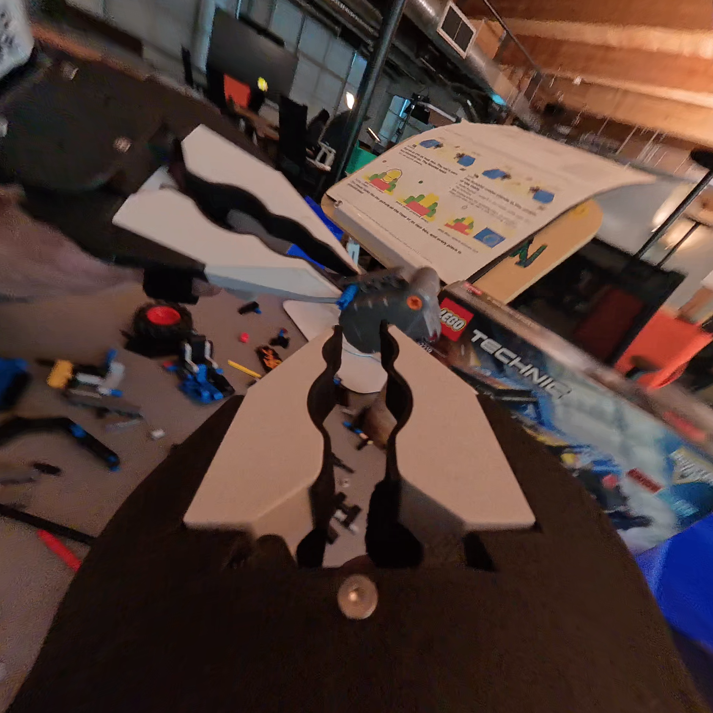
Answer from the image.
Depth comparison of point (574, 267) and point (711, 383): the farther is point (711, 383).
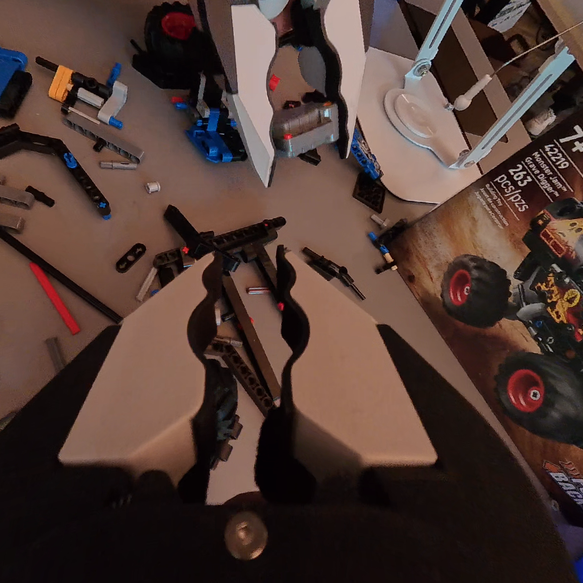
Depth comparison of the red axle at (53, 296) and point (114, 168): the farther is point (114, 168).
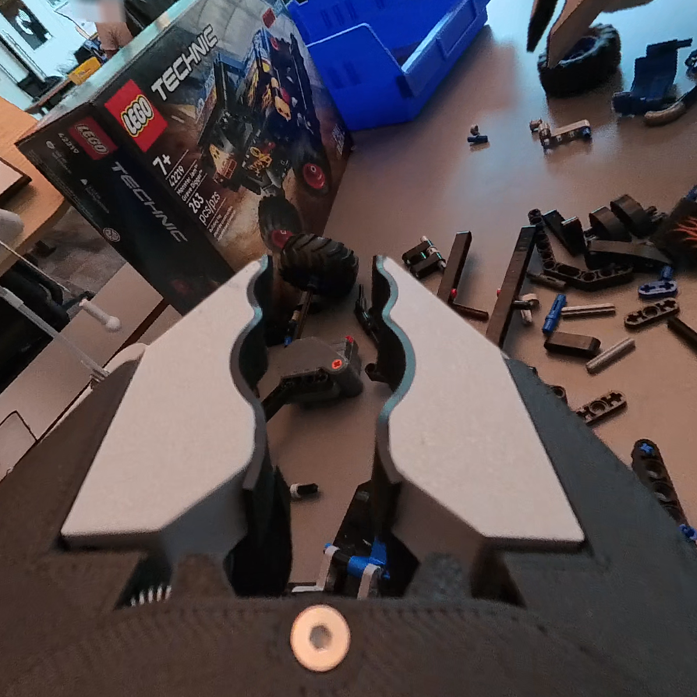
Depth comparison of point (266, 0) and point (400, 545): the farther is point (266, 0).
